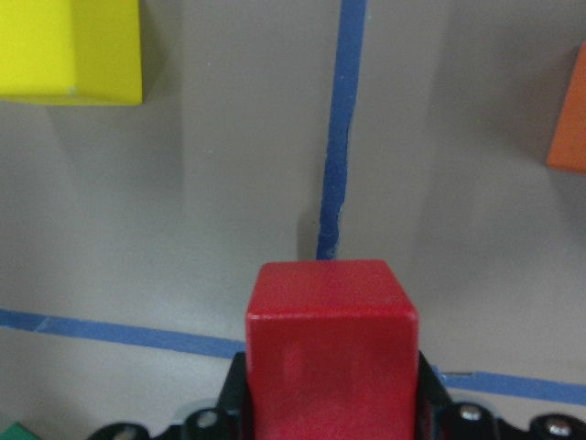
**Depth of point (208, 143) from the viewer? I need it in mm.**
185 millimetres

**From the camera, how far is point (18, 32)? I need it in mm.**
136 millimetres

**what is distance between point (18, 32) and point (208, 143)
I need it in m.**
0.076 metres

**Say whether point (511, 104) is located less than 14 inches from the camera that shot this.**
Yes

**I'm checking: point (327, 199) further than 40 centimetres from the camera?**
No

